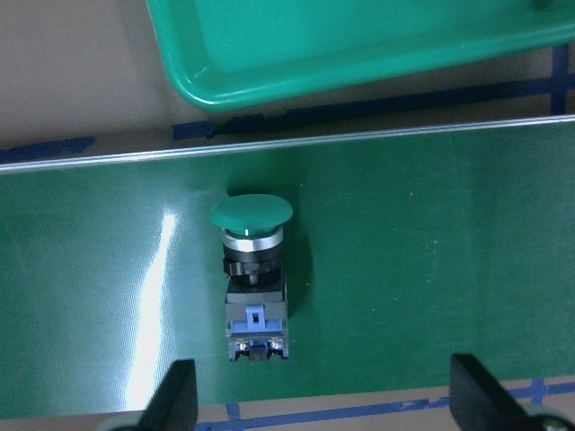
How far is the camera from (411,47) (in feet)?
0.646

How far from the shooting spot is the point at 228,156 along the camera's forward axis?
0.575 ft

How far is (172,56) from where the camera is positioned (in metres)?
0.198

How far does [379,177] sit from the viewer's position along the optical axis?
0.593 ft

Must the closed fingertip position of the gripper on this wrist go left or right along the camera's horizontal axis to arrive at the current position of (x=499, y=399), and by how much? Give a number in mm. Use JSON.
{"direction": "right", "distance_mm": 46}

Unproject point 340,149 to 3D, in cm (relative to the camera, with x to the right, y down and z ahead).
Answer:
(2.2, -2.8, 17.6)

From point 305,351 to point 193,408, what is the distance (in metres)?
0.079

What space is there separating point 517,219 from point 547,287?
43 mm

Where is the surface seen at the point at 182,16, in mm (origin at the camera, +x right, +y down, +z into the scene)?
(-52, -98, 205)

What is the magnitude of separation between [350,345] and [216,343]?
66 mm

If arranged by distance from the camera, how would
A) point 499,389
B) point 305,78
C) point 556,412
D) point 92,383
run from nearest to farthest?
1. point 499,389
2. point 305,78
3. point 92,383
4. point 556,412

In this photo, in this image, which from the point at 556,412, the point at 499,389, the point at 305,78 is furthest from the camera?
the point at 556,412

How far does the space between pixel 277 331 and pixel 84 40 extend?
17.7cm

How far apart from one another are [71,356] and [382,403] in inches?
8.57

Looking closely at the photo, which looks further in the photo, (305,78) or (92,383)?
(92,383)

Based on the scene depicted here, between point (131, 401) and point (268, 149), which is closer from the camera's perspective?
point (268, 149)

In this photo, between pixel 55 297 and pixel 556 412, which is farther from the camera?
pixel 556 412

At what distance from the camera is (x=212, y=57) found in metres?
0.212

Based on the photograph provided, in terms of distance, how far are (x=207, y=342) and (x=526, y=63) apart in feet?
0.738

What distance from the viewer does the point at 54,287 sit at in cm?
19.4

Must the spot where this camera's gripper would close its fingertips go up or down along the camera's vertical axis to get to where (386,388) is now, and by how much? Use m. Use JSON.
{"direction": "down", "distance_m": 0.033}

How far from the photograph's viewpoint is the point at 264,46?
0.216 m

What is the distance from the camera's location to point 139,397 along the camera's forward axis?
0.219 m

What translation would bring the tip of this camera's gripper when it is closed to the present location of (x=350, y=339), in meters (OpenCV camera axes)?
(0.019, 0.004, 0.048)

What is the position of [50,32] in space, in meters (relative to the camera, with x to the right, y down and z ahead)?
(-0.123, -0.095, 0.215)

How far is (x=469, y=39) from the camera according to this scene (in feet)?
0.633

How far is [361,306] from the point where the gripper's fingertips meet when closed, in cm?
5.0
